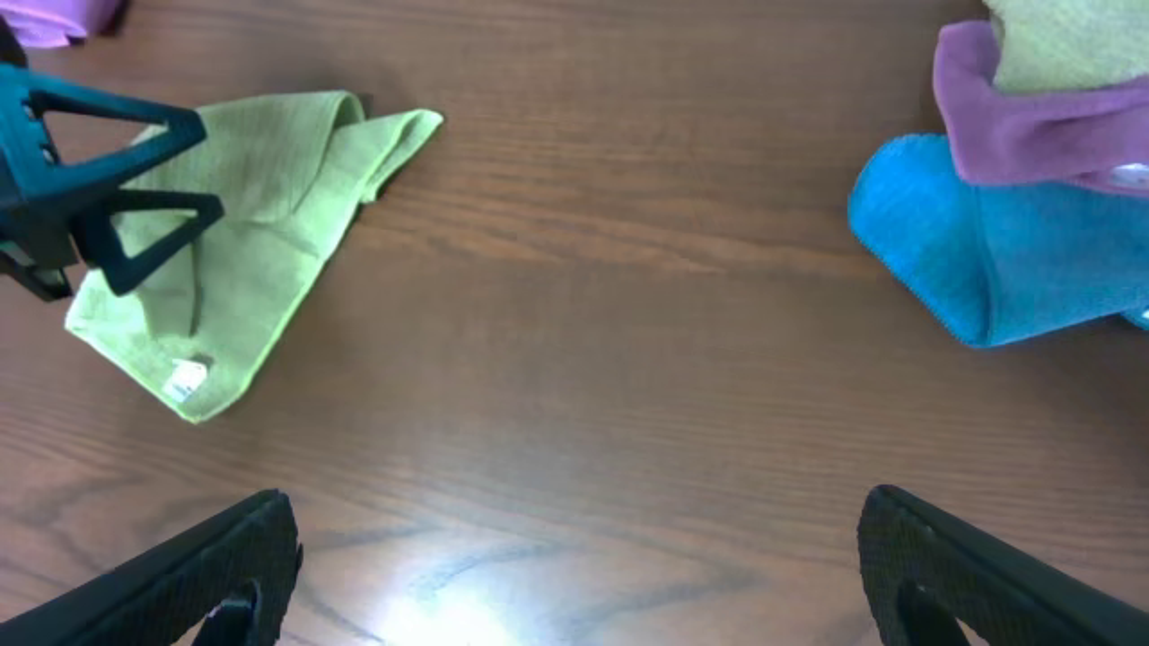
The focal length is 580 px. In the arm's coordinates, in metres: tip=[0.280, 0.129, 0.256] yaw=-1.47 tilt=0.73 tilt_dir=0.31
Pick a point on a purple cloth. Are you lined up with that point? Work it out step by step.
Purple cloth: pixel (1070, 135)
Spot straight below the gripper: (652, 503)
Offset right in the picture ≈ 0.234 m
Offset up in the picture ≈ 0.194 m
Picture right, in the arm's axes = (cos(yaw), sin(yaw)) = (cos(-1.47), sin(-1.47)) = (0.101, -0.995)
Picture up, in the arm's axes = (-sin(yaw), cos(yaw)) = (0.995, 0.101)
Move = offset right · picture right + offset up · picture up = 0.234 · (0.101, -0.995) + 0.194 · (0.995, 0.101) = (0.217, -0.213) m
Goal = tip + move = (0.280, 0.129) + (0.217, -0.213) = (0.497, -0.084) m
Distance to move = √(0.217² + (-0.213)²) = 0.304 m
Lined up (within 0.02 m)? 0.304 ≥ 0.02, so no
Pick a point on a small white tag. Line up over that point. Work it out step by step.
Small white tag: pixel (189, 375)
Spot straight below the gripper: (652, 503)
Offset right in the picture ≈ -0.333 m
Offset up in the picture ≈ 0.084 m
Picture right, in the arm's axes = (cos(yaw), sin(yaw)) = (cos(-1.47), sin(-1.47)) = (0.101, -0.995)
Picture up, in the arm's axes = (-sin(yaw), cos(yaw)) = (0.995, 0.101)
Move = offset right · picture right + offset up · picture up = -0.333 · (0.101, -0.995) + 0.084 · (0.995, 0.101) = (0.050, 0.340) m
Goal = tip + move = (0.280, 0.129) + (0.050, 0.340) = (0.330, 0.469) m
Distance to move = √(0.050² + 0.340²) = 0.344 m
Lined up already (within 0.02 m)? 0.344 ≥ 0.02, so no
